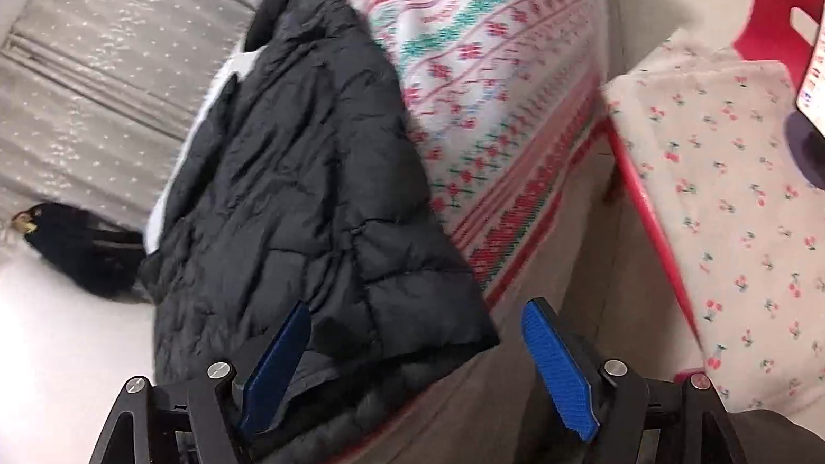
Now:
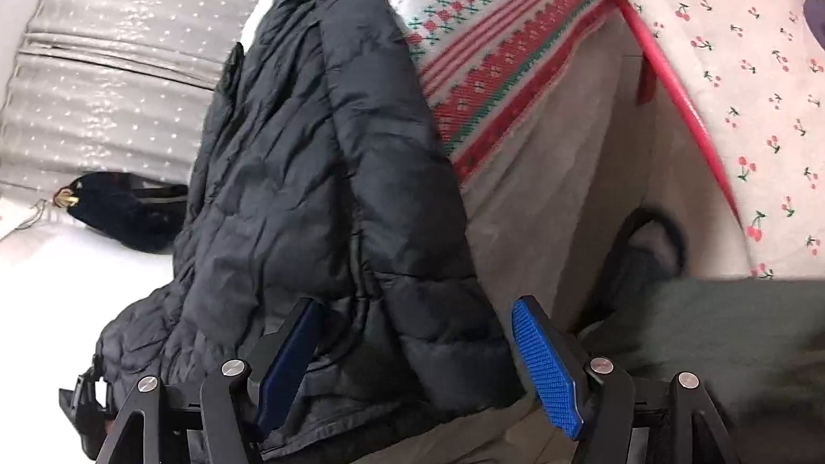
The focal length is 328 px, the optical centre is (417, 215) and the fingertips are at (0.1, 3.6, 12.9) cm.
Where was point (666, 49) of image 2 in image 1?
[651, 193]
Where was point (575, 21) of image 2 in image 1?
[566, 164]
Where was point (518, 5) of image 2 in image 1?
[522, 165]
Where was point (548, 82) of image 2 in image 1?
[539, 240]
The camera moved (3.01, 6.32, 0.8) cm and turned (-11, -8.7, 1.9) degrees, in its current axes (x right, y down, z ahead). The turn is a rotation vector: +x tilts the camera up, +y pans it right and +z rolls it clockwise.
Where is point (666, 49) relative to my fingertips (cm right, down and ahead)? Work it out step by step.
Same point in image 1: (651, 193)
Lens distortion: too large to triangulate
Estimated depth ~ 17.2 cm
Right of the camera ~ 19.1 cm
Down from the camera ~ -12.7 cm
From the fingertips = (right, down, depth) - fingertips = (19.1, -12.7, 17.2) - (0.1, 3.6, 12.9) = (19.0, -16.3, 4.3) cm
If I closed now, would that point be between the fingertips? no
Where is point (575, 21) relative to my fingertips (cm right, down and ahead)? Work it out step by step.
Same point in image 1: (566, 164)
Lens distortion: too large to triangulate
Estimated depth ~ 20.3 cm
Right of the camera ~ 12.5 cm
Down from the camera ~ -15.3 cm
From the fingertips = (right, down, depth) - fingertips = (12.5, -15.3, 20.3) - (0.1, 3.6, 12.9) = (12.4, -18.9, 7.4) cm
If I closed now, would that point be between the fingertips? no
